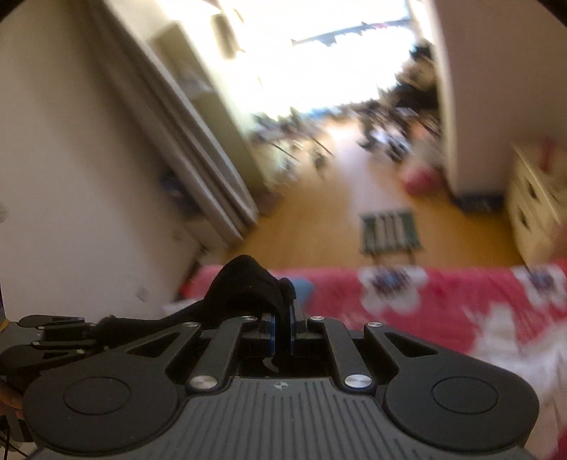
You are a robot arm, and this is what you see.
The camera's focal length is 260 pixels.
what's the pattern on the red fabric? white flowers
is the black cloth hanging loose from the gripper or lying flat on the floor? hanging from the gripper
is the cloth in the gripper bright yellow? no, it's black
What depth would a depth sensor at the camera report for the spot at 323,171? Along the camera's viewing axis, the spot at 323,171 is 2.29 metres out.
Estimate the distance from the camera to the red flowered cover at 442,301. The z-distance from the camera to the red flowered cover at 442,301 is 0.71 metres.
Give me the range from the camera to the spot at 409,137. The spot at 409,137 is at a depth of 1.70 metres.
